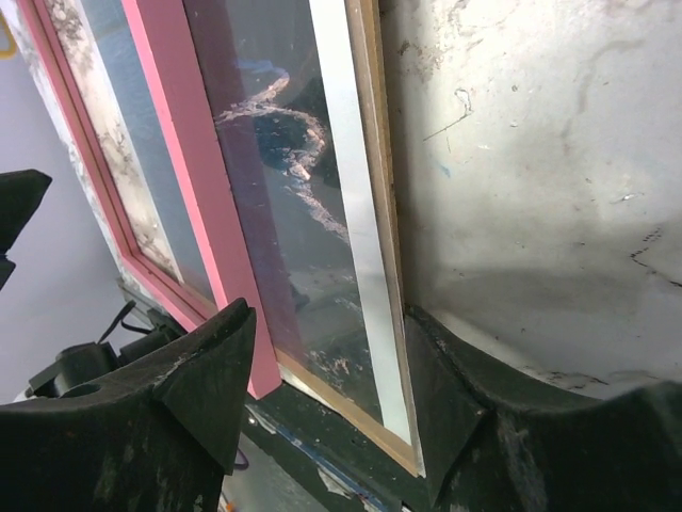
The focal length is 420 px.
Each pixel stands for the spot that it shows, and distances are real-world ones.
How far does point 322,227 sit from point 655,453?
6.02 inches

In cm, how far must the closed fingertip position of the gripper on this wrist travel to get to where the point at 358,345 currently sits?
4.7

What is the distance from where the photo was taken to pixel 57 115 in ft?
1.933

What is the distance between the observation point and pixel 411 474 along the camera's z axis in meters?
0.205

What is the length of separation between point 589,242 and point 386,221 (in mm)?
63

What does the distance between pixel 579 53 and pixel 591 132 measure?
0.057ft

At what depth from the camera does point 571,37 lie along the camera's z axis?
0.090 meters

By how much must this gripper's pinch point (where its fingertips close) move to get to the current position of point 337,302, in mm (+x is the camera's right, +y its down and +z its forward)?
(3, 0, 42)

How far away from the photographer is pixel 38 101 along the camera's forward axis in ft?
2.096

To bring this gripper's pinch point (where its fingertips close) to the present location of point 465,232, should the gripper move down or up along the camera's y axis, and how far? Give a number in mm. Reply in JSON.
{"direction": "up", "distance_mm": 28}

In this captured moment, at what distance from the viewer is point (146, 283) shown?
44.1cm

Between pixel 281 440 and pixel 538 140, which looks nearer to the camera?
pixel 538 140

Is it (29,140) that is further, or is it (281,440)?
(29,140)

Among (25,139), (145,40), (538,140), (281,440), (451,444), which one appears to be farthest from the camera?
(25,139)

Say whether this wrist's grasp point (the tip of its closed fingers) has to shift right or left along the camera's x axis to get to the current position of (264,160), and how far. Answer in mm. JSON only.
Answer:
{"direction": "left", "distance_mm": 30}

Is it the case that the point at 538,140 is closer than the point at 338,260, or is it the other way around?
the point at 538,140

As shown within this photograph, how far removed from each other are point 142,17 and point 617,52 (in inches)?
7.32

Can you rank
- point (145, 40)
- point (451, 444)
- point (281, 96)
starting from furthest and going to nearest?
1. point (145, 40)
2. point (281, 96)
3. point (451, 444)

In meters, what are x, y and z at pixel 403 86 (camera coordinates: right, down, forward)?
(0.018, -0.053, 0.128)

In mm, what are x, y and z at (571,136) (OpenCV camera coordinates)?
(54, -29, 98)

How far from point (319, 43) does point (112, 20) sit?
226mm

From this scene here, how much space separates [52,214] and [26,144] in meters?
0.112

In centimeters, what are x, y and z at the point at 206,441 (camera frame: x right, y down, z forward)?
(-3.1, 4.1, 9.4)

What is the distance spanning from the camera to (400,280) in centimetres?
15.5

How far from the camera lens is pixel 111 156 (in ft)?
1.411

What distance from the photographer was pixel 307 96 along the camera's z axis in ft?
0.498

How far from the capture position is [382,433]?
0.205 meters
